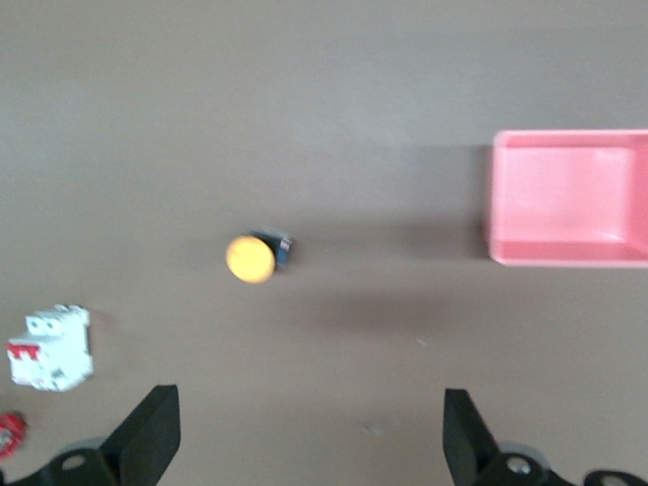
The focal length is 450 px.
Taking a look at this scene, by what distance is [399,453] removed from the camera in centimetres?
48.2

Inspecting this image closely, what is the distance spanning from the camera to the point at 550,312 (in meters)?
0.437

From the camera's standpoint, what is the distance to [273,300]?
0.476m

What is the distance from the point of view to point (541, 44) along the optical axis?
401mm

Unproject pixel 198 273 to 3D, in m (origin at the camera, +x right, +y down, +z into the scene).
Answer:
(-0.132, 0.032, 0.484)

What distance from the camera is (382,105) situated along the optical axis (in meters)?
0.430

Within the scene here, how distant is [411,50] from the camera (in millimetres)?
419

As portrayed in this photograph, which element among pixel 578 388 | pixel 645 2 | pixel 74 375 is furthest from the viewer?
pixel 74 375

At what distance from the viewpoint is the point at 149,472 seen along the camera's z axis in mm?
130

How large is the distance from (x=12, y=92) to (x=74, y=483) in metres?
0.512

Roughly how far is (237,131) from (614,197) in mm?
371

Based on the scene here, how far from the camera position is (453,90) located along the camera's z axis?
1.374 feet

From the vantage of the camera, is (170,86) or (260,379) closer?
(170,86)

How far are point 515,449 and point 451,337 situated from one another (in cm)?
13.9

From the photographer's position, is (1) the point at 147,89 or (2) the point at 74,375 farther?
(2) the point at 74,375

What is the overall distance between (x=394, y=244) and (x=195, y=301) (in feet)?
0.723

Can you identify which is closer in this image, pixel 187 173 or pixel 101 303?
pixel 187 173

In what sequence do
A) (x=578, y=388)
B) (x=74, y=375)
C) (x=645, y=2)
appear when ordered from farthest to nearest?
(x=74, y=375), (x=578, y=388), (x=645, y=2)

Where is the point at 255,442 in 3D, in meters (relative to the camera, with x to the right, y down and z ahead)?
(-0.075, 0.221, 0.505)

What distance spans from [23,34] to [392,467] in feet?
1.955

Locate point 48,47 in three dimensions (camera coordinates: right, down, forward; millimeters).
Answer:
(-282, -201, 469)

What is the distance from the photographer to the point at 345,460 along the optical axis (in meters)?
0.493

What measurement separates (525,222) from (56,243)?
0.492m
